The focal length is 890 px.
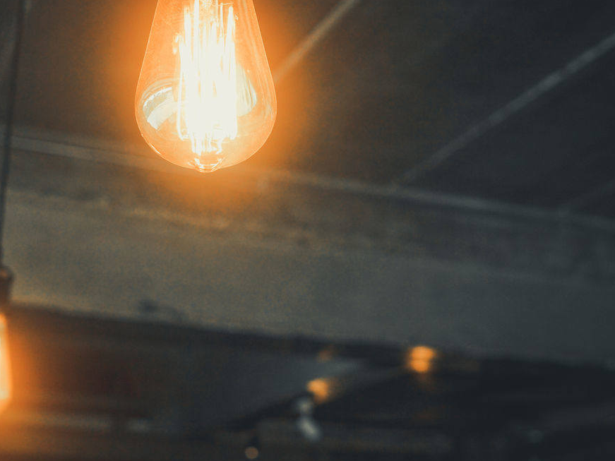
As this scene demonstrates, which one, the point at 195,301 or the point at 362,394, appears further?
the point at 362,394

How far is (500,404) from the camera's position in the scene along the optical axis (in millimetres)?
7125

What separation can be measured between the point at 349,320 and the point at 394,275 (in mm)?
309

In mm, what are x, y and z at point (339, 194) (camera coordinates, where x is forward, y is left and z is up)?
(3984, -141, 161)

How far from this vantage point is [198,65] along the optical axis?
1108 millimetres

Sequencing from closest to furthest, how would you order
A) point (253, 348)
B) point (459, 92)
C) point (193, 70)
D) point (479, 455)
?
point (193, 70)
point (459, 92)
point (253, 348)
point (479, 455)

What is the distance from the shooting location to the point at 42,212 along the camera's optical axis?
3477mm

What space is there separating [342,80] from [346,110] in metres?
0.24

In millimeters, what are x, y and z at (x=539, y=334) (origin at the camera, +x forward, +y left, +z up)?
(4224, -1083, -484)

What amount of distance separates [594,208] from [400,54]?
1752mm

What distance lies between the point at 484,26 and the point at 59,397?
5666 millimetres

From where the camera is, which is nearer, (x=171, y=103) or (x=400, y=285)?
(x=171, y=103)

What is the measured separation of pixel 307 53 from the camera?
2.99m

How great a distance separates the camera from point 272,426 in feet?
28.4

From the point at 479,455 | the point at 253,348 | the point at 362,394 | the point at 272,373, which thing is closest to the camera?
the point at 253,348

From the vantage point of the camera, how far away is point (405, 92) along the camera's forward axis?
3.25 m

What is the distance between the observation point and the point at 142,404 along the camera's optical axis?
7.60 metres

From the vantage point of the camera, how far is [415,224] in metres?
4.10

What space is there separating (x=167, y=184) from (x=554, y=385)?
305 centimetres

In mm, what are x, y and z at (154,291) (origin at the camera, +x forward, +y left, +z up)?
(3563, 614, -246)

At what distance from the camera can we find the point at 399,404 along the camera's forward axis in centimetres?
698

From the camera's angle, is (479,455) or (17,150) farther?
(479,455)

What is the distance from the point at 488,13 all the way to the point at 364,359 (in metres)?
1.98
